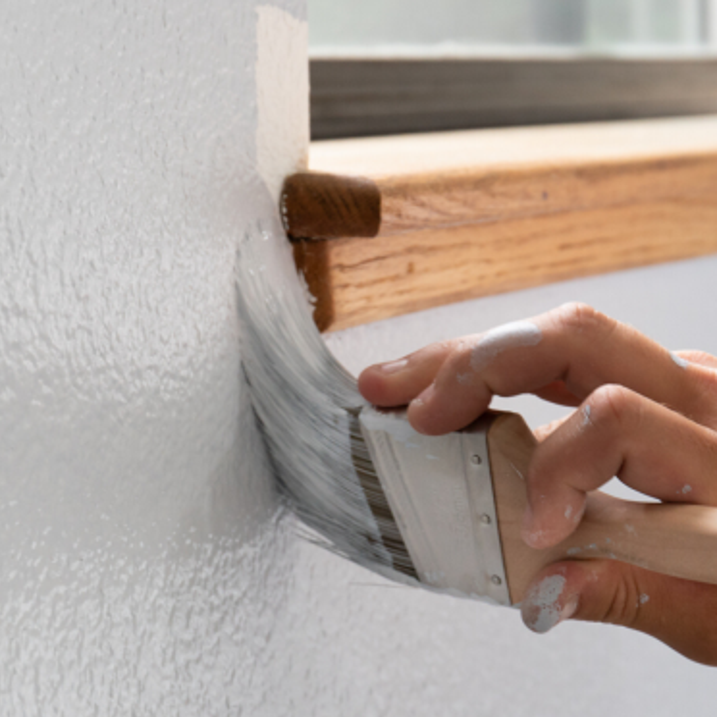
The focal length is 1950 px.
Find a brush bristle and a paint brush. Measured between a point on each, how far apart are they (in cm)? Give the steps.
Brush bristle: pixel (311, 415), depth: about 56.2 cm
Paint brush: pixel (486, 500), depth: about 55.1 cm
Offset in the image plane: about 5.7 cm
Depth offset = 56.2 - 55.1 = 1.1 cm
Straight-line distance = sqrt(offset in the image plane^2 + depth offset^2) = sqrt(5.7^2 + 1.1^2) = 5.8 cm
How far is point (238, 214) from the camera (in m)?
0.569
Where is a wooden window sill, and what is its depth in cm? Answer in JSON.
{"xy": [675, 191], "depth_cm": 76.2}
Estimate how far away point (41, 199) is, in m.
0.504
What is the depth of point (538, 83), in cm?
94.5
